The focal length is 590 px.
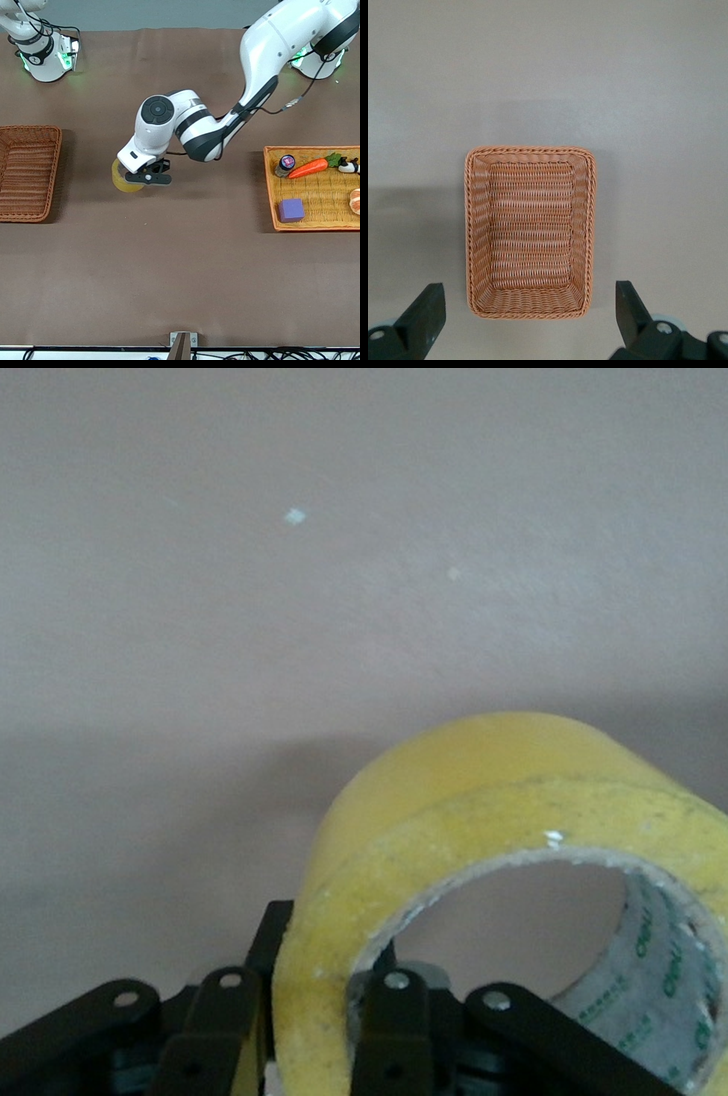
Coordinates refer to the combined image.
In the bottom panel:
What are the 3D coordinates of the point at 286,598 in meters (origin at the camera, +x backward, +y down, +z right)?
(-0.241, -0.055, -0.031)

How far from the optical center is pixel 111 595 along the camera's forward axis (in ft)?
0.750

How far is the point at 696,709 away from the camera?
0.925 feet

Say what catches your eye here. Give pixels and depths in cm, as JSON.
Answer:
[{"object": "tape", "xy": [555, 899], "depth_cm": 27.6}]

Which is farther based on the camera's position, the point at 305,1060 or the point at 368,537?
the point at 368,537

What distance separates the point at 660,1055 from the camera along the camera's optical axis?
135 mm

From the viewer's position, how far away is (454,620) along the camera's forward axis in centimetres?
25.5

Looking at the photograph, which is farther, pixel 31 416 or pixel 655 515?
pixel 655 515

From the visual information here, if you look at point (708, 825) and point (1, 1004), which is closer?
point (708, 825)

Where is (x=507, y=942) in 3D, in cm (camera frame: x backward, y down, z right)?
(-27.4, 9.9, 6.7)

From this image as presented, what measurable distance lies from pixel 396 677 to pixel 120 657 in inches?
4.42

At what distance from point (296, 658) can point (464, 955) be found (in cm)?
15.6

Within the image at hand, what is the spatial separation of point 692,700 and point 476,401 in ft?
0.556

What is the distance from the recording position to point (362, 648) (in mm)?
249

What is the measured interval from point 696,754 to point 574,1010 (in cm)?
17.2

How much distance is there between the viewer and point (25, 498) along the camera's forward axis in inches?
8.66

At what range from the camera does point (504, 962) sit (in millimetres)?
275

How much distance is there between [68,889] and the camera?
0.237m
